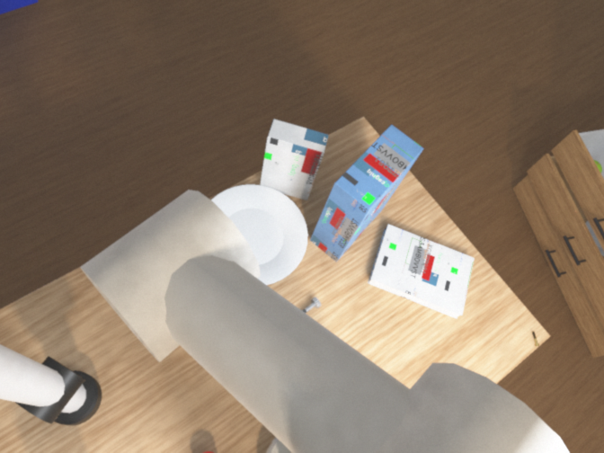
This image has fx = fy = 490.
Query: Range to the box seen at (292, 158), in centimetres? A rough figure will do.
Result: About 83 cm from the camera.
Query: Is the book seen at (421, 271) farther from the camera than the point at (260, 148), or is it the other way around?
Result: It would be the point at (260, 148).
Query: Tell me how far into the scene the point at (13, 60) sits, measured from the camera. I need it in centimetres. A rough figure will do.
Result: It's roughly 179 cm from the lens.
